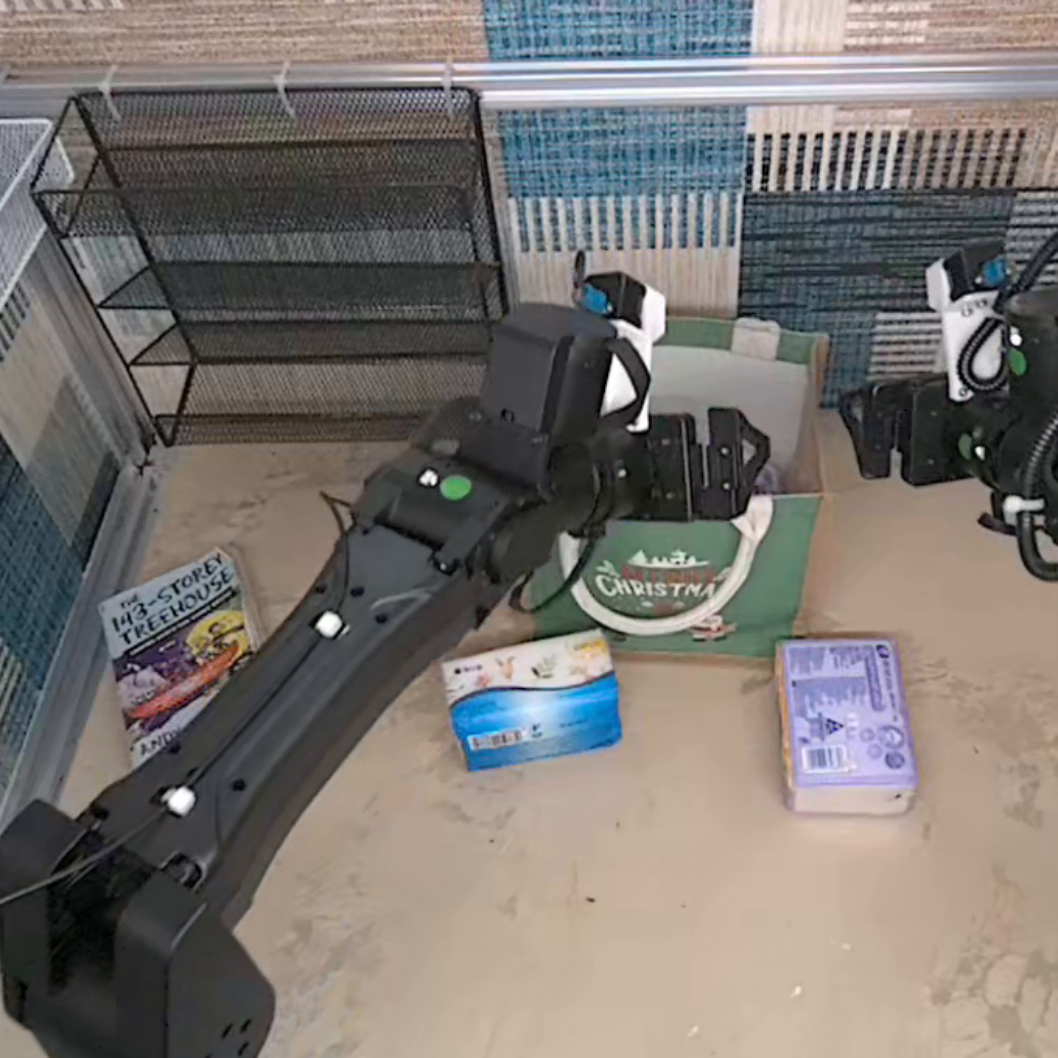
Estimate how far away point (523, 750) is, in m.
0.943
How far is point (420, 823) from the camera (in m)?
0.949
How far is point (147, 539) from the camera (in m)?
1.167
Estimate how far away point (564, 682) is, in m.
0.933
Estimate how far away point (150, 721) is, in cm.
99.2
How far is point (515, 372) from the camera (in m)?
0.590
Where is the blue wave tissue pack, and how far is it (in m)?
(542, 699), 0.922 m
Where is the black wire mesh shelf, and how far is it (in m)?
(238, 249), 1.110 m
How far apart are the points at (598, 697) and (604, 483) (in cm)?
30.9
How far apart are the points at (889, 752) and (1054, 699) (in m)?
0.193
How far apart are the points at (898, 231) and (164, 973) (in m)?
0.912
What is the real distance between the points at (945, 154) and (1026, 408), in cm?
47.4
